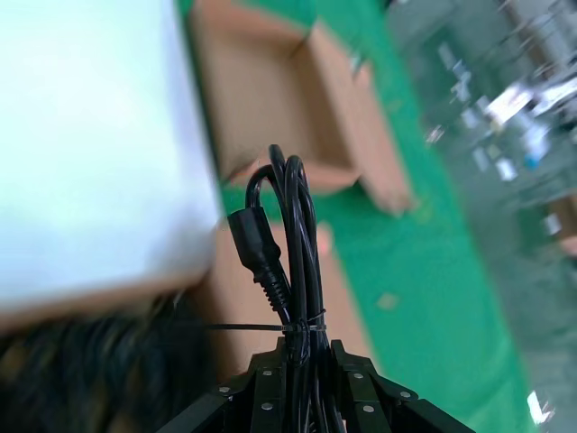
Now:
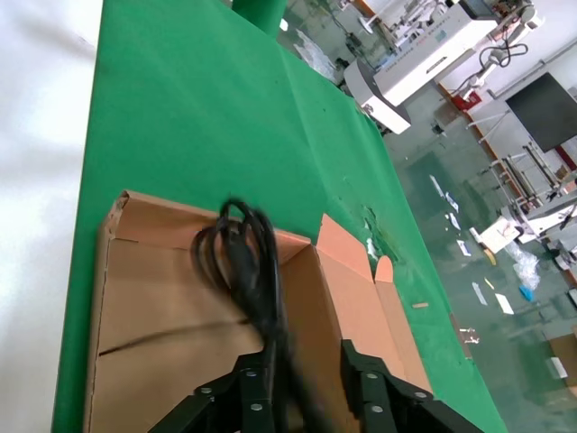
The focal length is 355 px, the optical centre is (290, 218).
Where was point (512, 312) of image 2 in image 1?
[512, 179]
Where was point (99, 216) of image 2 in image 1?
[184, 15]
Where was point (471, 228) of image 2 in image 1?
[479, 100]
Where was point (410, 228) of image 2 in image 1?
[390, 57]
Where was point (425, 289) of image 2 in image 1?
[398, 98]
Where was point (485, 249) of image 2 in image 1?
[491, 121]
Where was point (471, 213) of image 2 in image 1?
[483, 87]
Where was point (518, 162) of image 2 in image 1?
[542, 28]
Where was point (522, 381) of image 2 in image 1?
[513, 235]
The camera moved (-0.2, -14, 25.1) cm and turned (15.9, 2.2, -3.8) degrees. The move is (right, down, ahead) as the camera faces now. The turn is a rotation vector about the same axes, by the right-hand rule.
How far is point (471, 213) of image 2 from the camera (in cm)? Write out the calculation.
In image 1: (483, 87)
Lens distortion: small
Without the rotation = (483, 87) rotated by (-15.9, -2.2, 3.8) degrees = (460, 204)
Parallax in x = 460 - 471 = -11 px
Pixels from centre = 460 - 290 = 170 px
Depth = (focal length × move right - pixels from centre × move ahead) / parallax = (355 × (-0.2) - 170 × 25.1) / (-11) = (-71 - 4267) / (-11) = -4338 / (-11) = 394.4 cm
